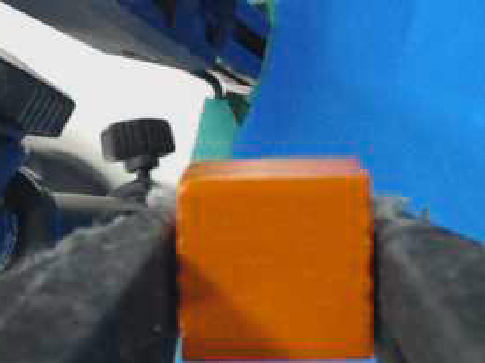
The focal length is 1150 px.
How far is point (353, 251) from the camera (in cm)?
13.3
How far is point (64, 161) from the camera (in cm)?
44.9
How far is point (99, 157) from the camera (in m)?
0.456
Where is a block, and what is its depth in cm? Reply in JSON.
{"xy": [276, 231], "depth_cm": 13.2}
